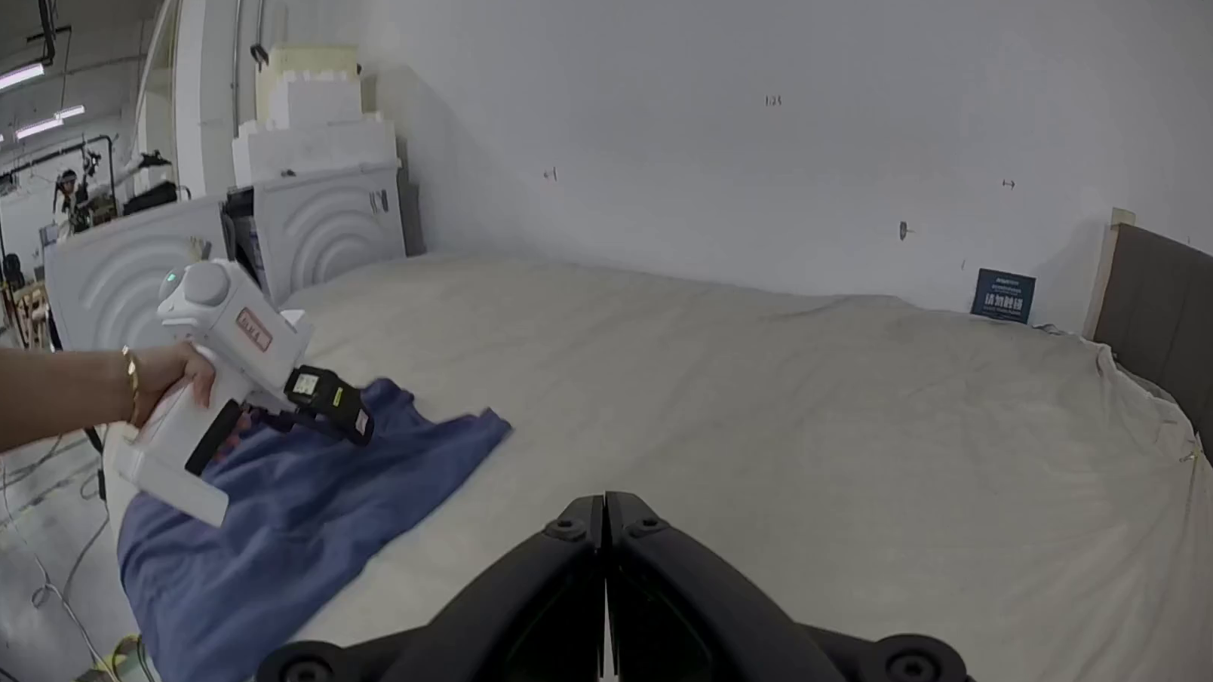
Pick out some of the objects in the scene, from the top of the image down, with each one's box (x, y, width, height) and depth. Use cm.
white foam block: [266, 76, 96, 54]; 97.3 cm
white foam block: [232, 115, 165, 71]; 91.0 cm
white washing machine panel: [254, 163, 151, 144]; 109.0 cm

